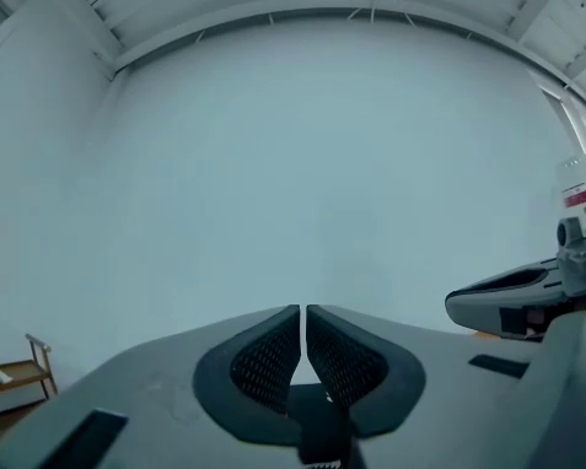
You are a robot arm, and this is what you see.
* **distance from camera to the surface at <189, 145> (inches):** 29
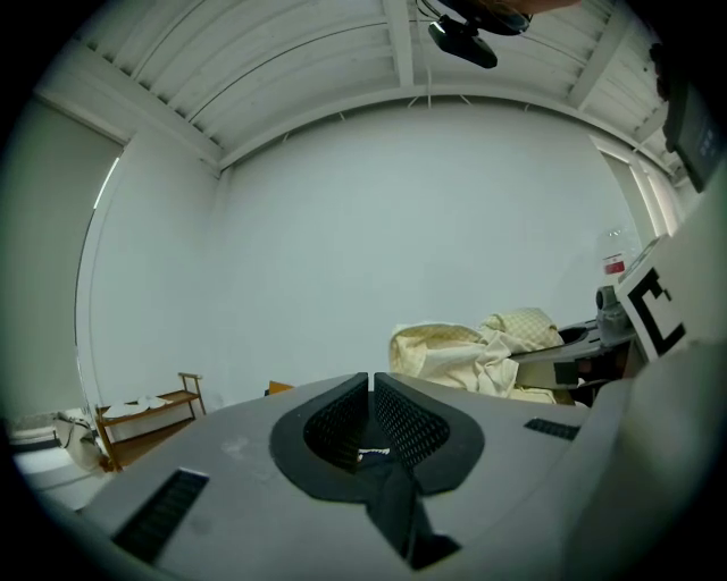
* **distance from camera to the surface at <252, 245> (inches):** 44
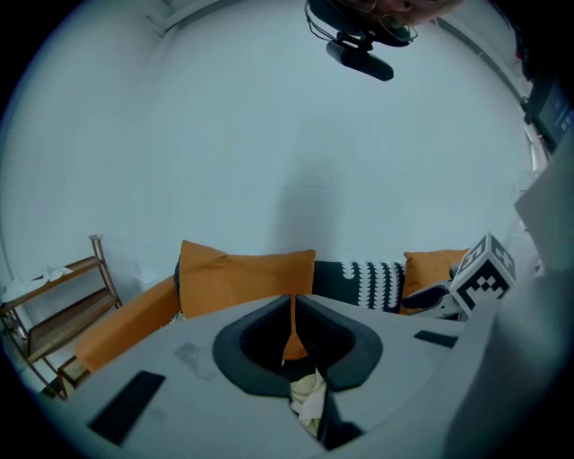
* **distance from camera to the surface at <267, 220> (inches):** 21
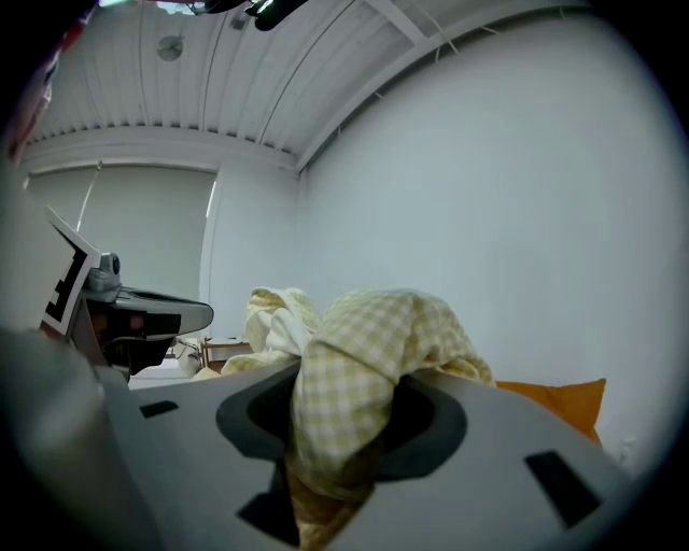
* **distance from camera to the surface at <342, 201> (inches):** 51
